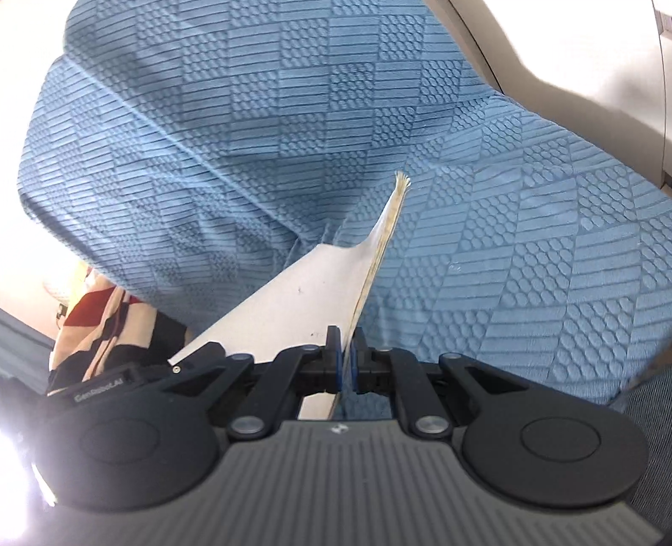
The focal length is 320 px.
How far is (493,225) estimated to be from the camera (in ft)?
0.879

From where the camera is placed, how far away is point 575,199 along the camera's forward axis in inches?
8.41

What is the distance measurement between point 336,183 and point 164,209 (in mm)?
260

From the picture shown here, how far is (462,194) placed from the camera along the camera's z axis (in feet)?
1.021

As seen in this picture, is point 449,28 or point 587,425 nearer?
point 587,425

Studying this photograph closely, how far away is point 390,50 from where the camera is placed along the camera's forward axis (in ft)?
0.959

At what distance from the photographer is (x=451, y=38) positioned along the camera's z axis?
28.6cm

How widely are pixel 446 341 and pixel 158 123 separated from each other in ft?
1.287

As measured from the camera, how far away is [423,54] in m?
0.296

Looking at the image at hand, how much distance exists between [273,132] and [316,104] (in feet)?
0.202

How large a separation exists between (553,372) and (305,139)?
35.1 centimetres

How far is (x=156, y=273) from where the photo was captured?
491mm

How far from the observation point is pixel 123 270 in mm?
477

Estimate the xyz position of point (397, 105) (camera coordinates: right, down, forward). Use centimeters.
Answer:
(7.5, -20.3, 33.9)

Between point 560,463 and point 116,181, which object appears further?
point 116,181

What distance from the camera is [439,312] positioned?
0.889ft

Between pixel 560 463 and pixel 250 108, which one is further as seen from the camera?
pixel 250 108

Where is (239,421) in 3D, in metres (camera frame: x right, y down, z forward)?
(-0.020, 0.031, 0.058)

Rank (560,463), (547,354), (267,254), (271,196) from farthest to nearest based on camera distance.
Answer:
(267,254) > (271,196) > (547,354) > (560,463)

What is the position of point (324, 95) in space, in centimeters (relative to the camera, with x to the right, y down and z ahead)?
(-1.3, -20.3, 32.1)

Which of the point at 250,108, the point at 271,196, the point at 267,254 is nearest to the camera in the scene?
the point at 250,108

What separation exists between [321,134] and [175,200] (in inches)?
9.17

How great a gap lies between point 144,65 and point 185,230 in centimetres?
25.7
